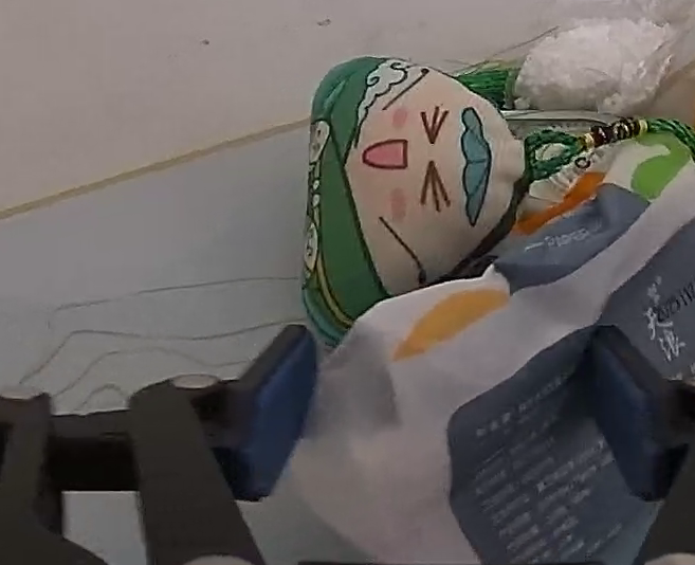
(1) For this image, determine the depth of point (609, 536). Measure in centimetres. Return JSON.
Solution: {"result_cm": 14.4}
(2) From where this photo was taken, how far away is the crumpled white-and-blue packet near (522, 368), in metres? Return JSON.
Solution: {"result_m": 0.139}
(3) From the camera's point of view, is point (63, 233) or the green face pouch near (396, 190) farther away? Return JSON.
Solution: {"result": "point (63, 233)"}
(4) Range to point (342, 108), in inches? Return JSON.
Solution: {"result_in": 7.6}
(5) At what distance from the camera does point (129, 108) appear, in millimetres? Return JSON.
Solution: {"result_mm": 291}
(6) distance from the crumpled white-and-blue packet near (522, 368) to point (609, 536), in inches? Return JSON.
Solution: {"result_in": 1.6}
